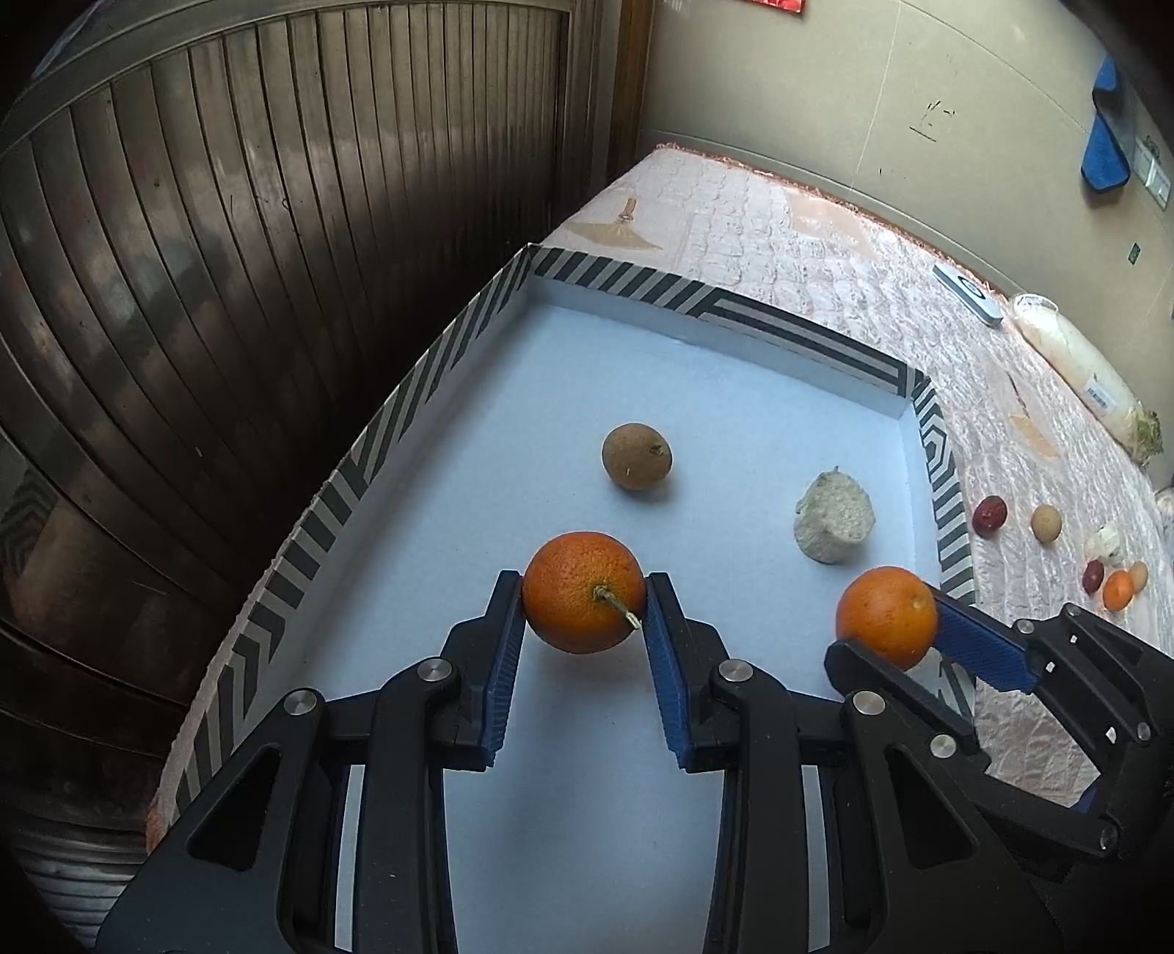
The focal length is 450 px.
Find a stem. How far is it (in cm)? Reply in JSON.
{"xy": [620, 605], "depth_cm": 10.4}
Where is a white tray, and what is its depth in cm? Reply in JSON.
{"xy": [456, 470], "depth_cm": 17.2}
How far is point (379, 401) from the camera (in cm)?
35.5
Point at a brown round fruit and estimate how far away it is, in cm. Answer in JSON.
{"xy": [637, 456], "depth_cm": 15.7}
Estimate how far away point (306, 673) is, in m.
0.122
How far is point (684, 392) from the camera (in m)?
0.204
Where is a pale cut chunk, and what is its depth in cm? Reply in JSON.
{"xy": [835, 525], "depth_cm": 14.8}
